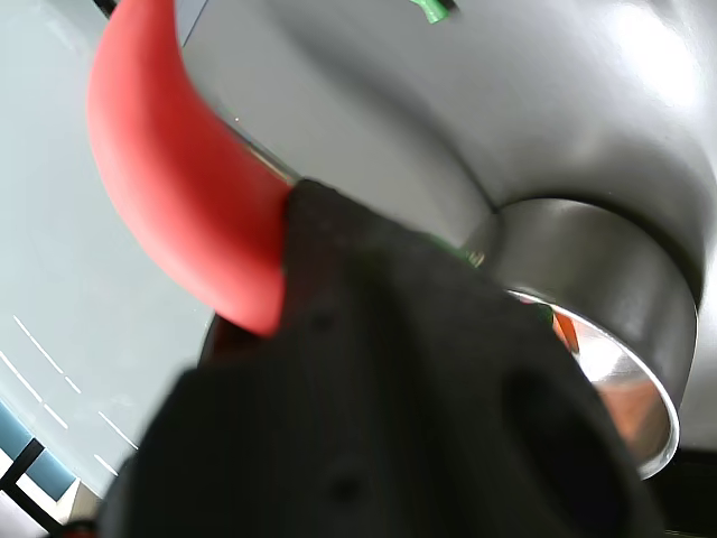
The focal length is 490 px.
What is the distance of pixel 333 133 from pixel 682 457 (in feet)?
1.513

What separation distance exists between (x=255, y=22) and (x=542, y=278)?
11.10 inches

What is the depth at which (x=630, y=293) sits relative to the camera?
208 mm

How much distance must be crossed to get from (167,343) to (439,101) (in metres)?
0.344

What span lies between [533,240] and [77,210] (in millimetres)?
397

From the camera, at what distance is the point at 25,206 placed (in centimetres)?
37.0

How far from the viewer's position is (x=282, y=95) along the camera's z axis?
1.250ft

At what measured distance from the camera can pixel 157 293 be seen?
17.83 inches

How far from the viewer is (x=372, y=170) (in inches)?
15.11

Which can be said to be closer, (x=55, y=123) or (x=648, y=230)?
(x=648, y=230)

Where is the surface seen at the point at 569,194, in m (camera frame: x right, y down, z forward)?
(0.139, -0.049, 0.274)

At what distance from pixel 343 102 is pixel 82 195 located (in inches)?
10.52

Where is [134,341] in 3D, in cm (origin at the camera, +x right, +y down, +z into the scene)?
(-20.9, 6.8, 43.7)

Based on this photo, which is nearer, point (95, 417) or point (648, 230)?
point (648, 230)

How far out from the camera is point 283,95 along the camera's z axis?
38.0cm

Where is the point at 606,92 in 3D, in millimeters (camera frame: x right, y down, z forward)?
(136, -94, 208)

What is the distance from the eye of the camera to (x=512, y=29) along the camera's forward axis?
217mm

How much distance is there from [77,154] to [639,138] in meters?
0.466

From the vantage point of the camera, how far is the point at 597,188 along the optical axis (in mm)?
255

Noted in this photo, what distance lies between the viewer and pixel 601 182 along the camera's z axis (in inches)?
9.85

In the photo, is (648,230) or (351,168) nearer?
(648,230)
